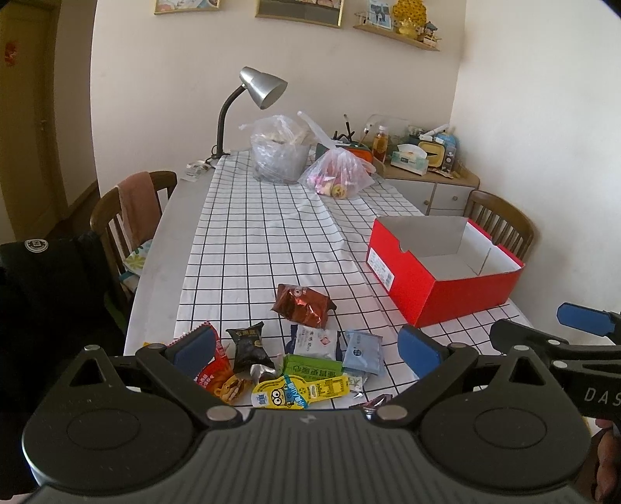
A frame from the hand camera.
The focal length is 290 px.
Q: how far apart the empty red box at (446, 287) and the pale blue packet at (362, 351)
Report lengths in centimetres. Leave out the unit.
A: 16.7
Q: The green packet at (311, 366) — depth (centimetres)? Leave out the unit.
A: 36.2
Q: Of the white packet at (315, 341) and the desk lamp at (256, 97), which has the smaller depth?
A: white packet
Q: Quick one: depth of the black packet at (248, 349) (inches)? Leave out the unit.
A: 14.5
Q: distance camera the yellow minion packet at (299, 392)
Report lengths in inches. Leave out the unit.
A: 12.8
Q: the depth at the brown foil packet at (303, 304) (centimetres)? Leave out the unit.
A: 42.3
